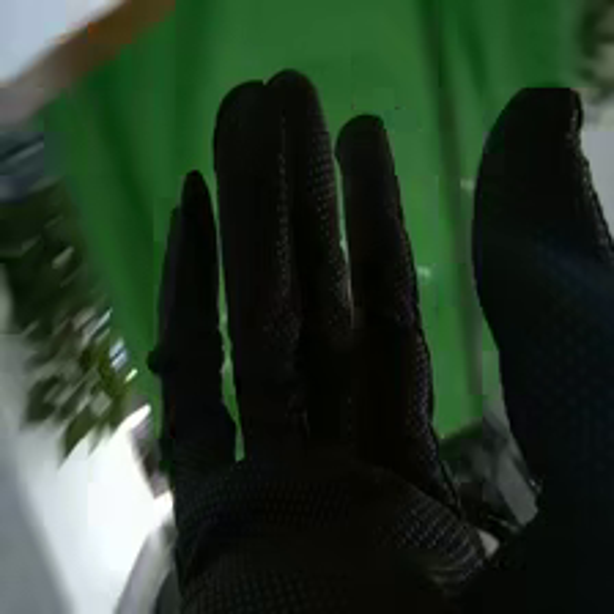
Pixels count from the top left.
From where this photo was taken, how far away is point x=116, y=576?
The depth of point x=116, y=576 is 2864mm.

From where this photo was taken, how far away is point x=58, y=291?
The depth of point x=58, y=291 is 2402mm.

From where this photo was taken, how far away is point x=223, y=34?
The depth of point x=223, y=34 is 1146mm.

